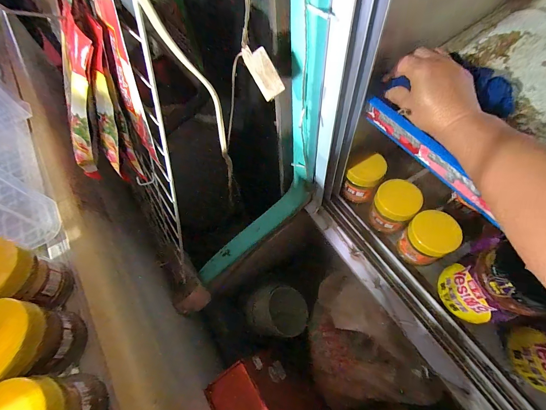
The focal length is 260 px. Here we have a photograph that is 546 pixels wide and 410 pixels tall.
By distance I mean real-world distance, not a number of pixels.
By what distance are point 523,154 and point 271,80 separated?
22.7 centimetres

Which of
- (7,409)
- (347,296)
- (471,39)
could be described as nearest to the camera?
(7,409)

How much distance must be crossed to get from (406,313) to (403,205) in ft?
0.564

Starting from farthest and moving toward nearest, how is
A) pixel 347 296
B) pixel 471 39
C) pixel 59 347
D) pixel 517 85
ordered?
pixel 347 296
pixel 471 39
pixel 517 85
pixel 59 347

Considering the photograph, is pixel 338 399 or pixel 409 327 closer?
pixel 409 327

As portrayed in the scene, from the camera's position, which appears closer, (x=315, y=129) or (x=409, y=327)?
(x=315, y=129)

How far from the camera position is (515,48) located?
0.347 meters

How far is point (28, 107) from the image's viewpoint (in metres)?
0.475

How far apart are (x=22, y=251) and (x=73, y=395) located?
0.150 m

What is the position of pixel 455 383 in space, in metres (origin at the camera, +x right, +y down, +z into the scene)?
(0.264, 0.259, 0.373)

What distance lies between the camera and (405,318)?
41.0 centimetres

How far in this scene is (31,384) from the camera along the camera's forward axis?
0.673 feet

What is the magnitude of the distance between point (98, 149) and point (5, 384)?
27.6 centimetres

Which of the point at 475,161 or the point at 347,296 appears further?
the point at 347,296

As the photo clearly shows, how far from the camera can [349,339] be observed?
0.575 metres

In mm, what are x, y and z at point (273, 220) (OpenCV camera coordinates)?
(1, 33, 545)

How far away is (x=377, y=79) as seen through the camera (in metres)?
0.347

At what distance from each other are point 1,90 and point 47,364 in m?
0.497

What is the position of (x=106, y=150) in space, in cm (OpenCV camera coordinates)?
(-23.8, -7.8, 36.8)

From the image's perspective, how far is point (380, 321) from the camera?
0.441 m

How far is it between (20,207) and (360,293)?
56.2 cm

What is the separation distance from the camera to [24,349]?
219mm

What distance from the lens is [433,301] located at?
1.346ft
